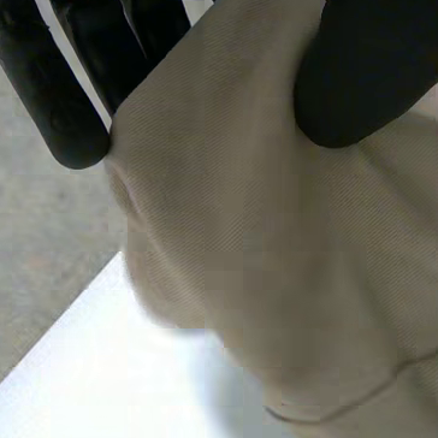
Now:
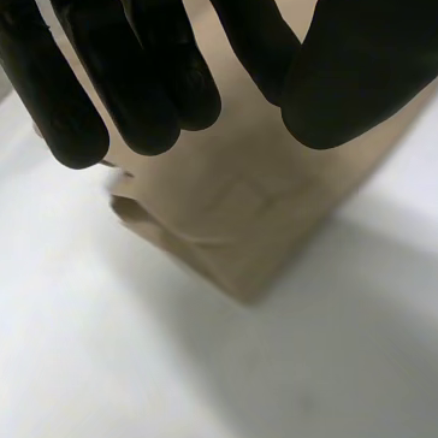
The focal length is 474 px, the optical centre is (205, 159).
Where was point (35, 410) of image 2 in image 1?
out of view
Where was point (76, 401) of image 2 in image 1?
out of view
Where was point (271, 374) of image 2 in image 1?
out of view
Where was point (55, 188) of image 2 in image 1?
[199, 420]
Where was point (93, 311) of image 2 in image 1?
out of view
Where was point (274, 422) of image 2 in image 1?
out of view
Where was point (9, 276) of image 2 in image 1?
out of view
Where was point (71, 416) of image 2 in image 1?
out of view
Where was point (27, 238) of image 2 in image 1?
out of view
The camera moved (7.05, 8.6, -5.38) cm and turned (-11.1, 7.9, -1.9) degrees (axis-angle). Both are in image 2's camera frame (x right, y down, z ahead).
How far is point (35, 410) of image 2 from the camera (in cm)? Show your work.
In image 1: out of view, so can't triangulate
Depth by eye ≈ 25.3 cm
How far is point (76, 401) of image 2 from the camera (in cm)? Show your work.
In image 1: out of view, so can't triangulate
Depth by eye ≈ 24.2 cm
